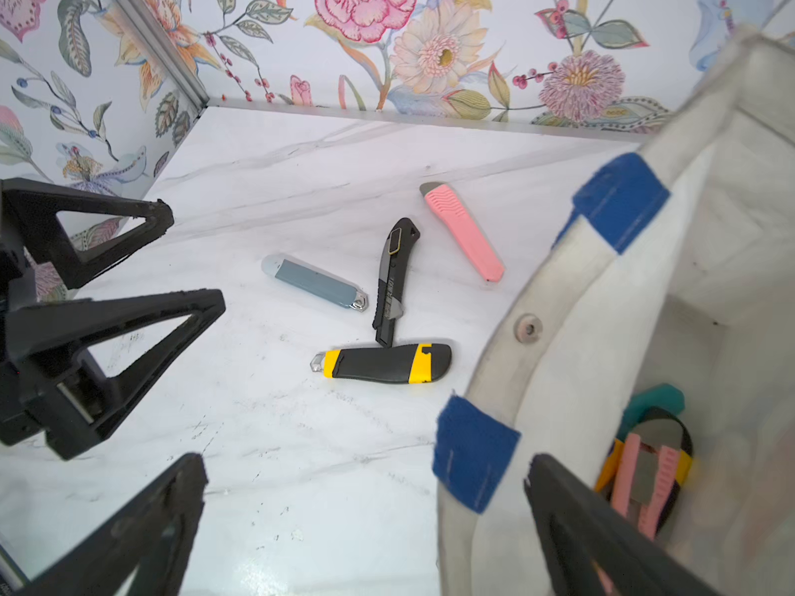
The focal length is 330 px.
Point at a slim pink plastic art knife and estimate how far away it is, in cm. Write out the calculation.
Pixel: (439, 195)
Edge pixels: (429, 182), (500, 278)
Apparent span = √((500 − 429)² + (278 − 182)²) = 119 px
Physical span ≈ 15.5 cm
Distance from the camera = focal length × physical span / apparent span = 330 × 15.5 / 119 = 43.0 cm
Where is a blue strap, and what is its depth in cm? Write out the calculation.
Pixel: (476, 443)
Edge pixels: (436, 436), (503, 474)
Apparent span = √((503 − 436)² + (474 − 436)²) = 77 px
Physical span ≈ 3.4 cm
Distance from the camera = focal length × physical span / apparent span = 330 × 3.4 / 77 = 14.6 cm
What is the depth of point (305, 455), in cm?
35.7
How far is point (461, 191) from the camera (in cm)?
44.6
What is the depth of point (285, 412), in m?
0.382
